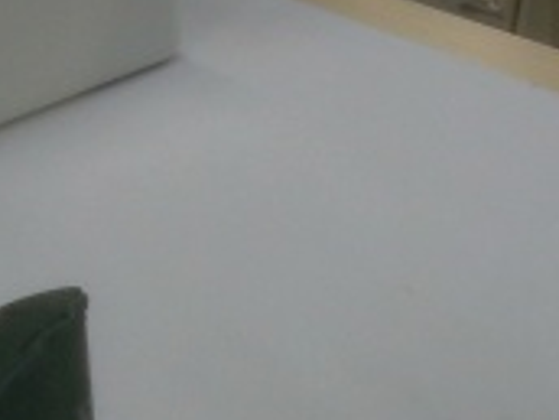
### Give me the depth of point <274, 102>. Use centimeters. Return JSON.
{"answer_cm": 40.5}

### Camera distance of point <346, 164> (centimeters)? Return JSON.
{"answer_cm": 35.2}

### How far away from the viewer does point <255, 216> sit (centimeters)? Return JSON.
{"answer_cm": 32.0}

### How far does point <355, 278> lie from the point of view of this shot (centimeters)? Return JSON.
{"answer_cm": 28.4}

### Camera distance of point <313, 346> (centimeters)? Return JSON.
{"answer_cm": 25.5}

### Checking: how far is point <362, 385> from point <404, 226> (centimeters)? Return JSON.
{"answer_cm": 9.2}

